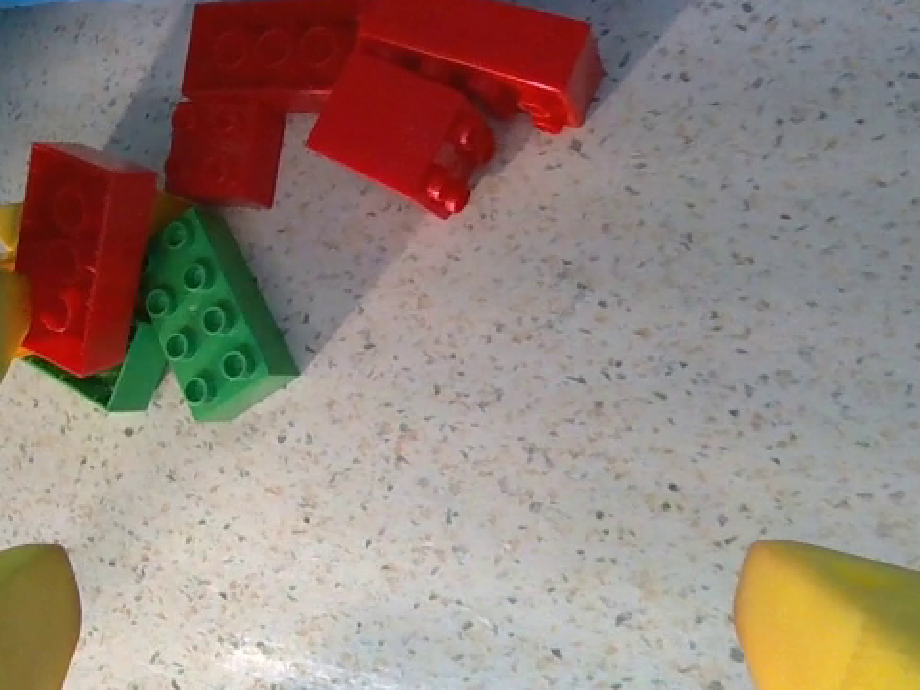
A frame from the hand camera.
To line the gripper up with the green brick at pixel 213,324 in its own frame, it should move 2.3 inches to the left and 1.4 inches down.
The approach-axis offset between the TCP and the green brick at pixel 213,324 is 5.4 inches.
